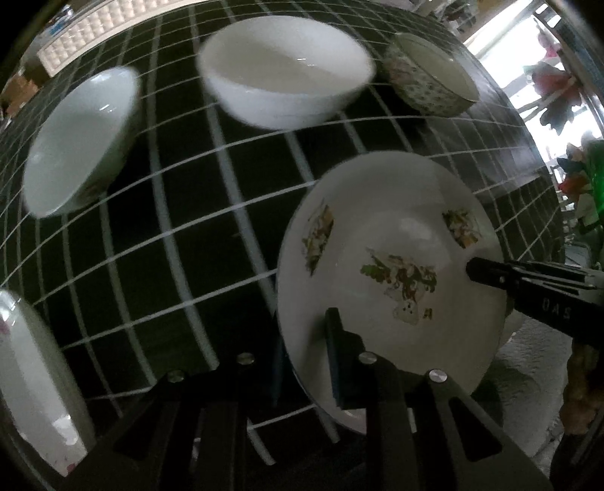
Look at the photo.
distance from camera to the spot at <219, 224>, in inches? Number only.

5.4

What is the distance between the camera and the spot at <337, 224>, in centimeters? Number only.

13.2

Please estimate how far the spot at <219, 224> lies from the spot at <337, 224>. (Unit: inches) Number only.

2.9

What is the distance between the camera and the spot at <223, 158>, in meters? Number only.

0.145

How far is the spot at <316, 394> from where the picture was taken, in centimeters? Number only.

9.4

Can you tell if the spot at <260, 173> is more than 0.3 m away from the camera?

Nope

